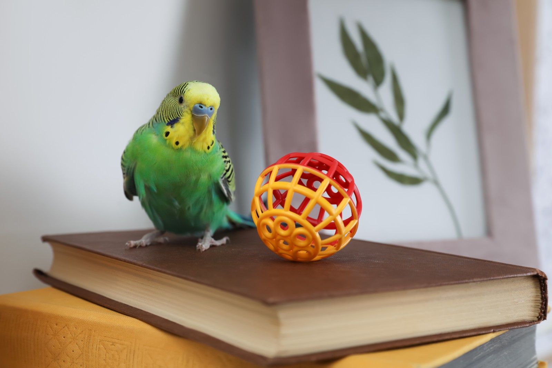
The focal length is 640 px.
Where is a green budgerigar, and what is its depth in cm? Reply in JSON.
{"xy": [182, 168], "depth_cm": 40.4}
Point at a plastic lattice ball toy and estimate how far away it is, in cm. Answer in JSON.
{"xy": [306, 207], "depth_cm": 34.8}
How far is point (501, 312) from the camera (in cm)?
35.4
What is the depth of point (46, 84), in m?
0.493
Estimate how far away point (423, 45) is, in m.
0.596
